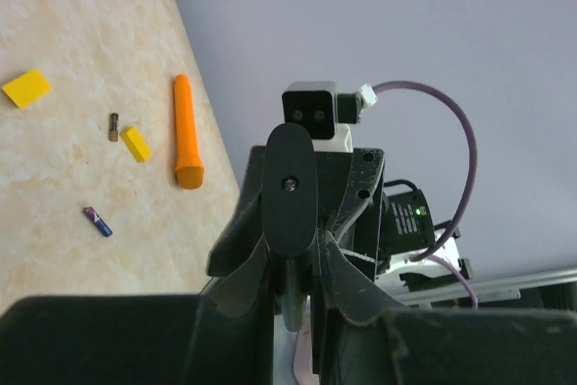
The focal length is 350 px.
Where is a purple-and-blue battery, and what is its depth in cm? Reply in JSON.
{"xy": [96, 220], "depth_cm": 41.9}
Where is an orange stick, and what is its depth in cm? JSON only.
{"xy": [187, 164], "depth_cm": 59.8}
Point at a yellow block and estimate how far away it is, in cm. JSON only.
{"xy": [30, 86], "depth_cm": 36.5}
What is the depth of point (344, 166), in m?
0.25
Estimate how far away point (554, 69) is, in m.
0.72
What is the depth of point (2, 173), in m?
0.33
